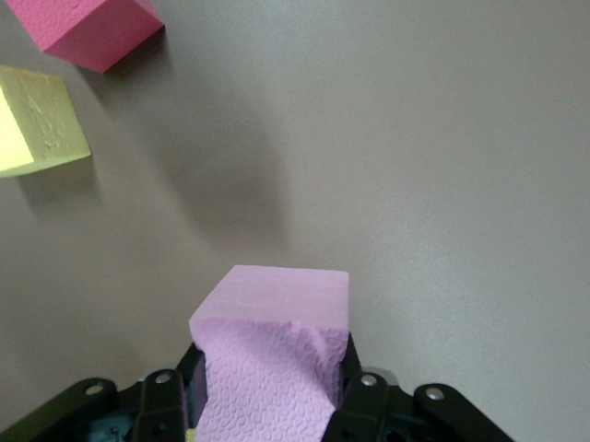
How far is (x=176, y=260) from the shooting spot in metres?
0.297

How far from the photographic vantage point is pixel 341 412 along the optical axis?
0.301ft

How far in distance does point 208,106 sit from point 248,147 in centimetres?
4.2

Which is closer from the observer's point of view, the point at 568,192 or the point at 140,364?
the point at 568,192

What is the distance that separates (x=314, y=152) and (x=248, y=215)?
7.3 cm

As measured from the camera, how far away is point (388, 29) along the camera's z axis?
25.1 centimetres

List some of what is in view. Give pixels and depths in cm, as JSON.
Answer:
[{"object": "yellow block", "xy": [38, 120], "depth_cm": 23.1}]

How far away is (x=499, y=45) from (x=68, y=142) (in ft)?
1.036

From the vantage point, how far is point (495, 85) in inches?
10.16

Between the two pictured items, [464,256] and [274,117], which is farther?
[464,256]

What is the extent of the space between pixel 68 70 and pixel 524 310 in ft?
1.346

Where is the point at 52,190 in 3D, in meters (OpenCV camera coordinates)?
(-0.199, -0.028, 0.286)

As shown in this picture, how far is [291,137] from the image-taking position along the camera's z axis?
0.271 m

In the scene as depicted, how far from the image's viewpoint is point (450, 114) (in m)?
0.264

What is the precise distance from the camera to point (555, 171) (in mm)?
272

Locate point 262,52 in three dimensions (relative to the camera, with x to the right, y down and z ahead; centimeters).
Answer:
(-2.6, -12.5, 25.8)

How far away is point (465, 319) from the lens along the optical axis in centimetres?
30.3

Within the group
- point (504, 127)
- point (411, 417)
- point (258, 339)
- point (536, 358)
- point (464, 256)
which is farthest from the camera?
point (536, 358)
